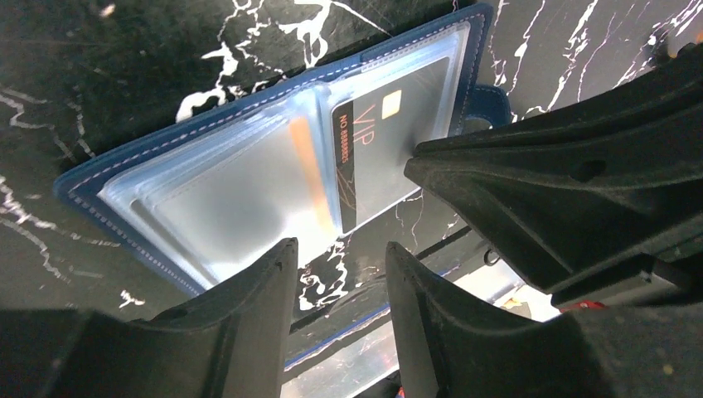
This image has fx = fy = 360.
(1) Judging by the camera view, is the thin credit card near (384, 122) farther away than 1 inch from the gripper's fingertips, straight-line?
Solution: Yes.
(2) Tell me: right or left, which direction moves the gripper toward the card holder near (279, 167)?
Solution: left
